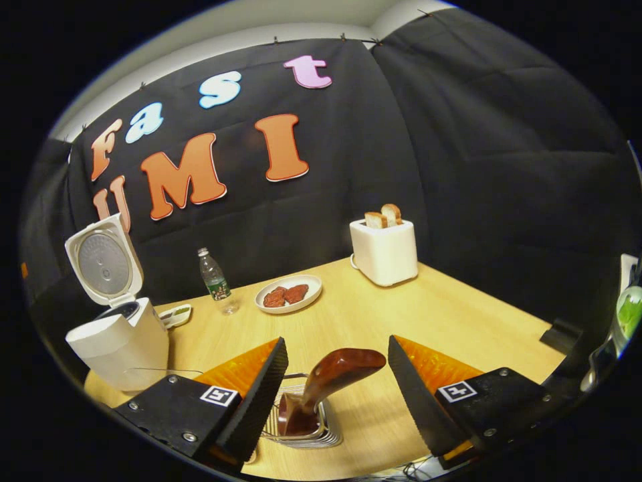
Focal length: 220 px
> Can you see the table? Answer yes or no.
Yes.
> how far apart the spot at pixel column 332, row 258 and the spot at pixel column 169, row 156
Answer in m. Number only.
0.848
